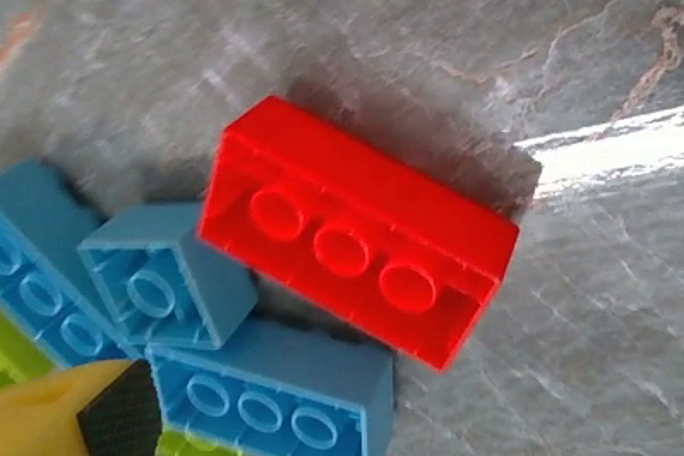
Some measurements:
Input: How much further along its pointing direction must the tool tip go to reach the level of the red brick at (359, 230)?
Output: Estimated 1.9 inches.
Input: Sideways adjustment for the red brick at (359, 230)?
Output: Roughly 0.6 inches to the left.
